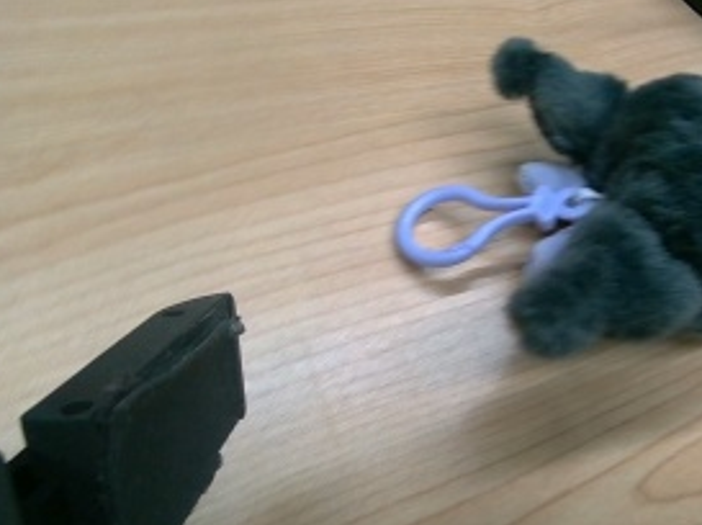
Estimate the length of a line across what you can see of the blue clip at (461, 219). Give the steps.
True span ≈ 4.4 cm
Endpoints: (396, 244), (553, 186)
Span in pixels = √((553 - 396)² + (244 - 186)²) = 167 px
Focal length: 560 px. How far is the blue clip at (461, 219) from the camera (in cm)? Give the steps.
Distance from the camera = focal length · true span / span in pixels = 560 · 4.4 / 167 = 14.8 cm
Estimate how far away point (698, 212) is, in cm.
11.7
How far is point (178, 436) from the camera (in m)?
0.076
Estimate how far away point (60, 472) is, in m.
0.061
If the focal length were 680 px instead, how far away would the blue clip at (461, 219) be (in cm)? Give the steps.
Distance from the camera = focal length · true span / span in pixels = 680 · 4.4 / 167 = 17.9 cm
